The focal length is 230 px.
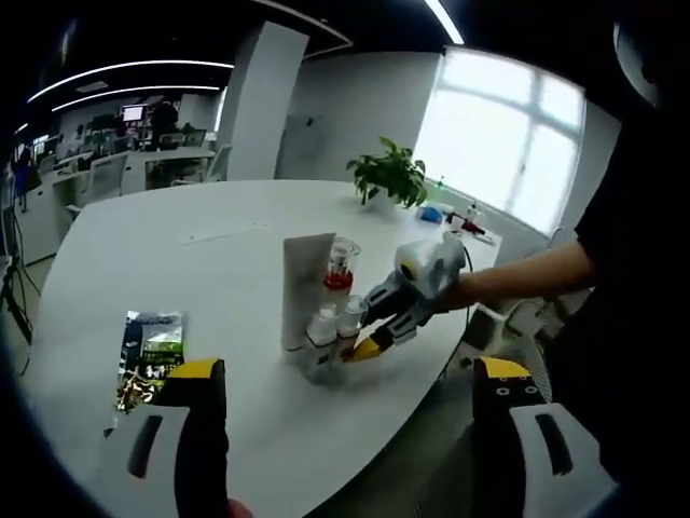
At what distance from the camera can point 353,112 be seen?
8.728 ft

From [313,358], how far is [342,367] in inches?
3.10

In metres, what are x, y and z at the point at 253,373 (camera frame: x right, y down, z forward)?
(-0.128, 0.152, 0.258)

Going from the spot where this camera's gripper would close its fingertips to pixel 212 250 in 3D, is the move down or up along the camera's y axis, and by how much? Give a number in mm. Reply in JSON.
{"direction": "up", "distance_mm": 70}

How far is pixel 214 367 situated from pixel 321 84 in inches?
155.28

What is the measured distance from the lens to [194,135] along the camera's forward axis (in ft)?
8.485

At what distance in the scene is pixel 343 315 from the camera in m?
0.242

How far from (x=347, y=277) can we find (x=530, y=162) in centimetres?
247.1

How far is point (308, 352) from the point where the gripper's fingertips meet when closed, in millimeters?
146

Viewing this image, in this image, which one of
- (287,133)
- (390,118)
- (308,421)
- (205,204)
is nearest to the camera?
(308,421)

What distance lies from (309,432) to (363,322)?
0.168 m

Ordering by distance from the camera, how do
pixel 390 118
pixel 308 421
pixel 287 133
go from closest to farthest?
pixel 308 421 < pixel 390 118 < pixel 287 133

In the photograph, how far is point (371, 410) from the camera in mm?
253

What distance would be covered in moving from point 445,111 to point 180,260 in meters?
2.713

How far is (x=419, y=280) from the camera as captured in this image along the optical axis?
0.846 ft

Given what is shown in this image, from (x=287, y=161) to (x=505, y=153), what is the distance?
10.704 ft

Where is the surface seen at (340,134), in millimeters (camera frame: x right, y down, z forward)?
(-141, -1745, 2862)

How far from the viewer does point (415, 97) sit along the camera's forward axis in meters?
2.137

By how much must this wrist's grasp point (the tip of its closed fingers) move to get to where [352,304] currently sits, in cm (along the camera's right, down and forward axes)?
(0.5, 0.0, 12.5)

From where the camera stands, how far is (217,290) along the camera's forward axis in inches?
14.56

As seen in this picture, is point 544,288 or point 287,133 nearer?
point 544,288

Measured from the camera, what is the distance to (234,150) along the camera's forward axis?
2.411 metres

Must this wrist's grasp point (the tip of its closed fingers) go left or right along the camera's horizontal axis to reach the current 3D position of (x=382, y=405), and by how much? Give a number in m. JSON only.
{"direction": "right", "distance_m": 0.046}

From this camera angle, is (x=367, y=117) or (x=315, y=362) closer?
(x=315, y=362)

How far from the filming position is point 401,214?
3.956 ft

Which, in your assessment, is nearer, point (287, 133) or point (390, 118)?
point (390, 118)

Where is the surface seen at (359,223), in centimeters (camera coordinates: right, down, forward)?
(3.6, -13.7, 87.7)
